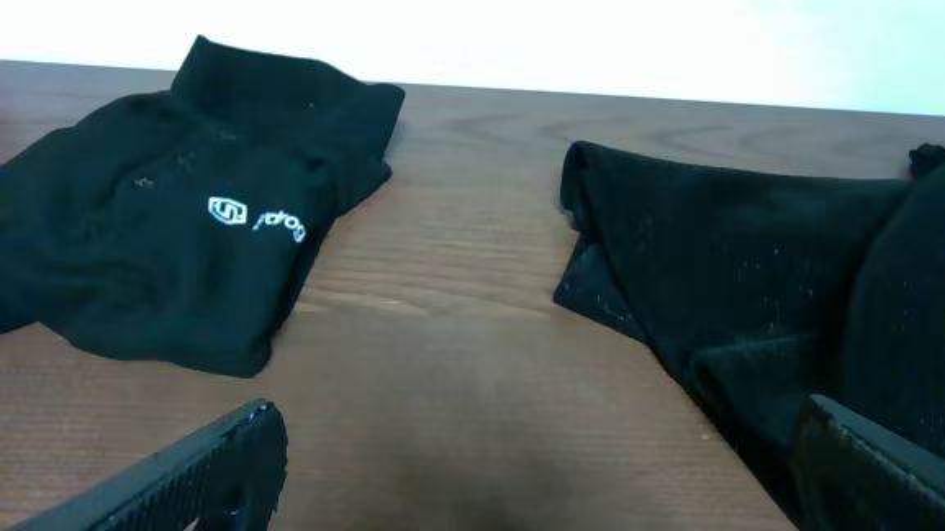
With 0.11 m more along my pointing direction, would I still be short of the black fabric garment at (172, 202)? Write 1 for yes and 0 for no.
1
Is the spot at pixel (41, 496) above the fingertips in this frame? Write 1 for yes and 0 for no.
0.
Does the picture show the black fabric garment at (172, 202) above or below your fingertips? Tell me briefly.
In the picture, the black fabric garment at (172, 202) is above the fingertips.
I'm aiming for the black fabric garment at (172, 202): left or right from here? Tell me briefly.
Looks like left.
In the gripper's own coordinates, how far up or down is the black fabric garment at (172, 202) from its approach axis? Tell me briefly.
It's 0.051 m down.
